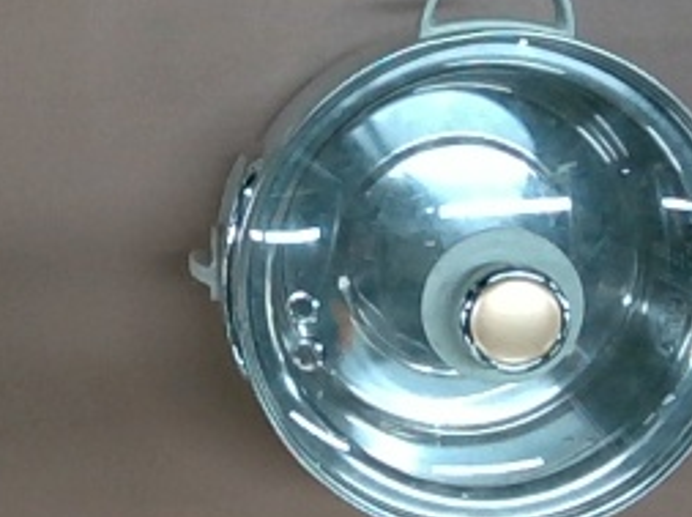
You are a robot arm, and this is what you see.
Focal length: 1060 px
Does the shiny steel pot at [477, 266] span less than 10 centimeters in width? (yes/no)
no

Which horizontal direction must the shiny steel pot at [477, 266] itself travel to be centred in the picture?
left

